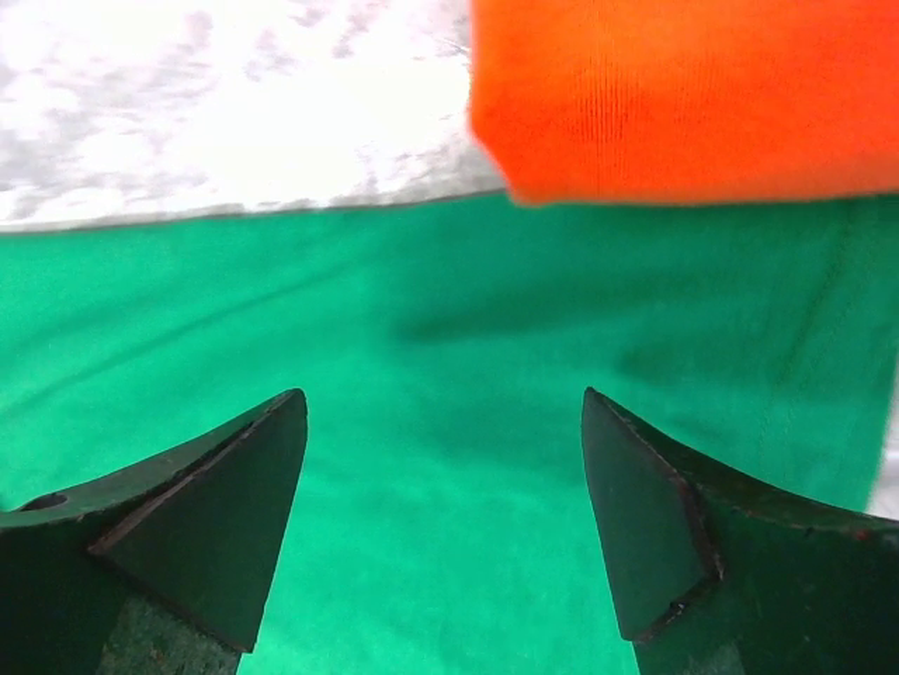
Can you see if the cloth near [672, 101] is left of the fingertips? -> no
